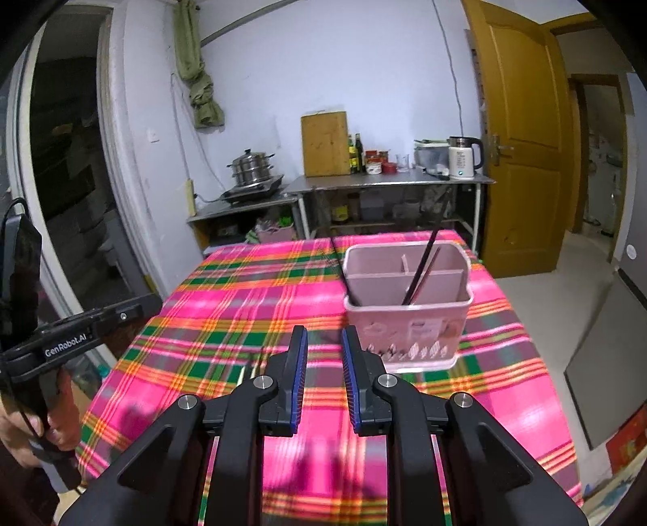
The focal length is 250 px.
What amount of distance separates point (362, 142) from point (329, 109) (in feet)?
1.064

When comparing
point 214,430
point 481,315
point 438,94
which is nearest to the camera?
point 214,430

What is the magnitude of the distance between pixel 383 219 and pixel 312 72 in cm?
114.7

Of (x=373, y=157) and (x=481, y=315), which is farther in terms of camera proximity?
(x=373, y=157)

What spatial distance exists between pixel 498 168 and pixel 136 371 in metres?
1.770

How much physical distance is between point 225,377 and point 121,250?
198.5 centimetres

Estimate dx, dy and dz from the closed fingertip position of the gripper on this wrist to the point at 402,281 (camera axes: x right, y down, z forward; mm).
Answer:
(96, -25, 159)

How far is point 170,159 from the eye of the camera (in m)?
1.194

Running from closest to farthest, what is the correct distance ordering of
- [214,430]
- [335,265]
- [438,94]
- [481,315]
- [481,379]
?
[214,430]
[481,379]
[481,315]
[335,265]
[438,94]

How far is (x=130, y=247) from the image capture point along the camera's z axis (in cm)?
149.8

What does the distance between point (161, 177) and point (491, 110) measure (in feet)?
6.363

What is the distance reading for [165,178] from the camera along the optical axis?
117.9 centimetres

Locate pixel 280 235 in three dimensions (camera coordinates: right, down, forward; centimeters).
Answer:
(-24.1, -21.1, 140.7)

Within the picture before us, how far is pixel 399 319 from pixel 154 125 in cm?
158.5

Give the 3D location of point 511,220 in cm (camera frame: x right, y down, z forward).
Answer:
(121.9, -33.3, 123.9)

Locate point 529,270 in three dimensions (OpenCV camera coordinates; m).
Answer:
(1.575, -0.009, 1.400)

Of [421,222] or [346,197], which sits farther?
[346,197]

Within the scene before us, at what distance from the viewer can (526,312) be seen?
1147 mm

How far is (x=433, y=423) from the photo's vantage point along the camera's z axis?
62 mm

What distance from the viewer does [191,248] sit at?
57.38 inches

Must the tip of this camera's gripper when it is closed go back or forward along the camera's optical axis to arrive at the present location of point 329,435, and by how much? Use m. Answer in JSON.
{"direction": "forward", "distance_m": 0.111}

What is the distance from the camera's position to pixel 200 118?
1.376 meters

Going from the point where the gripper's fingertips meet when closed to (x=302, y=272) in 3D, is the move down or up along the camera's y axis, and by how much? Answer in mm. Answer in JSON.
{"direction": "up", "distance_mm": 35}

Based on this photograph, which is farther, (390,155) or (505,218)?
(390,155)

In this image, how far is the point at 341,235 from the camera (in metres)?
1.760

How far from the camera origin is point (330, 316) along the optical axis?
0.420 metres

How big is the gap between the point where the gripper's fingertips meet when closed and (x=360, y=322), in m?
0.151
